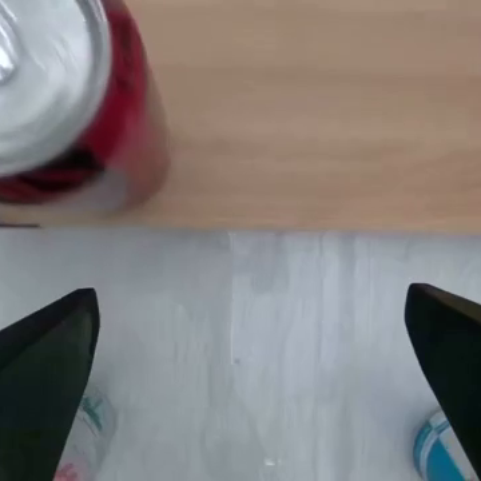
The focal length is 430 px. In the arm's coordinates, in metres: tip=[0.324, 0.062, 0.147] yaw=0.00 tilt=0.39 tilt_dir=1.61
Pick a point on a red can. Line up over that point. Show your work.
Red can: pixel (7, 86)
Where the gripper would land: (229, 280)
Error right in the picture ≈ -0.055 m
Error up in the picture ≈ 0.052 m
Picture right, in the arm's axes = (cos(yaw), sin(yaw)) = (cos(0.00), sin(0.00)) = (1.000, 0.000)
Picture up, in the arm's axes = (-sin(yaw), cos(yaw)) = (0.000, 1.000)
Move = error right × picture right + error up × picture up = -0.055 × (1.000, 0.000) + 0.052 × (0.000, 1.000) = (-0.055, 0.052) m
New position = tip + move = (0.324, 0.062) + (-0.055, 0.052) = (0.269, 0.114) m
Distance to move = √((-0.055)² + 0.052²) = 0.076 m
Already lined up (within 0.02 m)? 0.076 ≥ 0.02, so no
